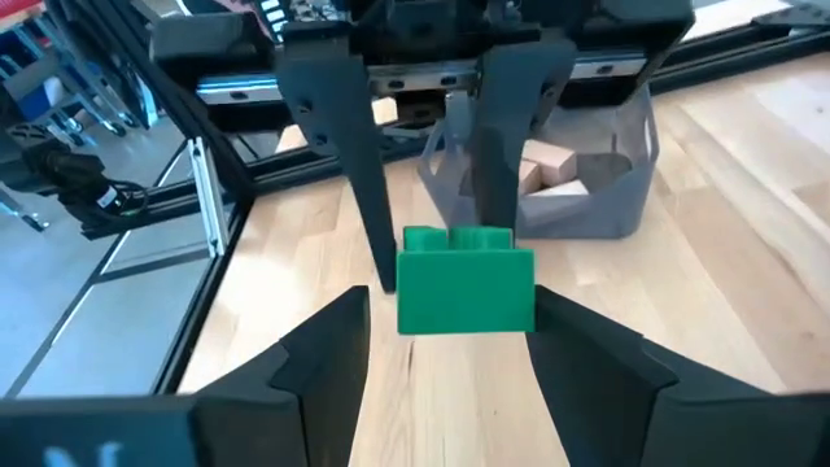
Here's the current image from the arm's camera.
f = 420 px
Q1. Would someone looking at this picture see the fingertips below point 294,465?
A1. No.

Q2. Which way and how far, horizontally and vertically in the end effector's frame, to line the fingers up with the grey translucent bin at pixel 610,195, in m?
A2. 0.144 m right and 0.032 m down.

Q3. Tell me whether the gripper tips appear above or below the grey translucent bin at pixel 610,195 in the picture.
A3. Below.

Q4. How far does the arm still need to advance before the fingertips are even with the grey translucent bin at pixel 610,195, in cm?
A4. 22.0 cm.

